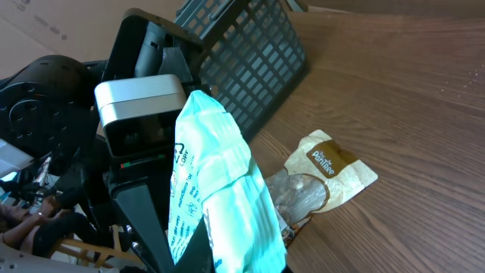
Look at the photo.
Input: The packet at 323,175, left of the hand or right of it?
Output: right
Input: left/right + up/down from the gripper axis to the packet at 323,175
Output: right: 14.3 cm, down: 17.0 cm
